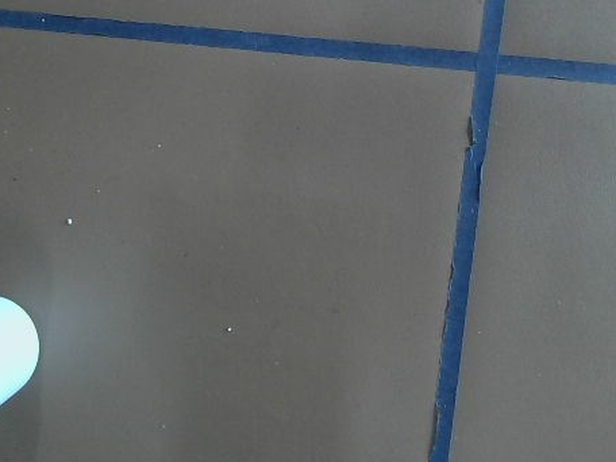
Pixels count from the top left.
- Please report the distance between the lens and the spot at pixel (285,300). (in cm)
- 33.7 cm
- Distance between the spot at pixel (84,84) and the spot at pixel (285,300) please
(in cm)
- 16.5 cm
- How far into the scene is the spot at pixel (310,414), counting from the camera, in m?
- 0.338 m
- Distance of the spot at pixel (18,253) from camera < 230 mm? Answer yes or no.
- No
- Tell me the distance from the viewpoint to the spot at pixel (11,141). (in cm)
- 35.1 cm
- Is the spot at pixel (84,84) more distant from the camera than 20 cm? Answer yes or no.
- Yes
